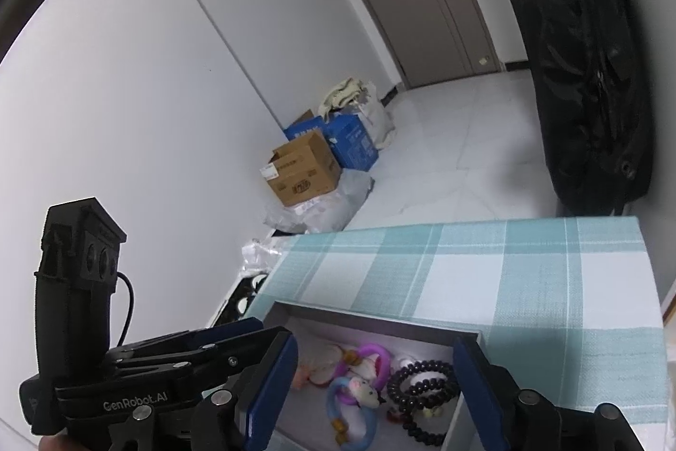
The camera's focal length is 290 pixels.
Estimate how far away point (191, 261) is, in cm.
94.4
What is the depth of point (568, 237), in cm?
22.9
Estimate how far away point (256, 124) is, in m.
1.145
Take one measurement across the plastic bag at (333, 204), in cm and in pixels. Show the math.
Physical span ~ 43.9 cm
Edge pixels: (283, 231), (373, 183)
Span in the image = sqrt((373 - 283)**2 + (231 - 183)**2) = 102 px
